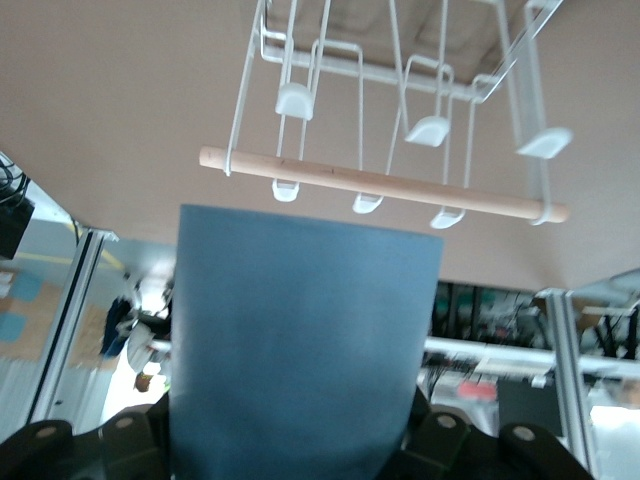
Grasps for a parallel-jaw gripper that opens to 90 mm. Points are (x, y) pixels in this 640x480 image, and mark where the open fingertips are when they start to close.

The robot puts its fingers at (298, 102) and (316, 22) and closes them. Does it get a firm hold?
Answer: Yes

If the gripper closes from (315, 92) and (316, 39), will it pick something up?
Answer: Yes

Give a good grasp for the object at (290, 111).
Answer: [[263, 58], [337, 73]]

